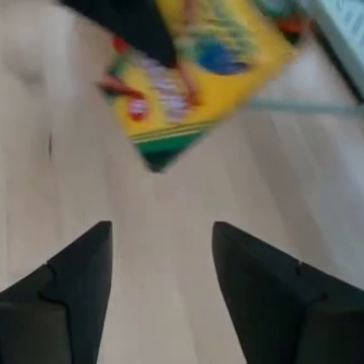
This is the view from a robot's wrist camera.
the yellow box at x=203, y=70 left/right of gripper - Right.
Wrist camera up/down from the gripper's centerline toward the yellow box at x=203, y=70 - Up.
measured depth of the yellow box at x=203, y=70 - 16.6 centimeters.
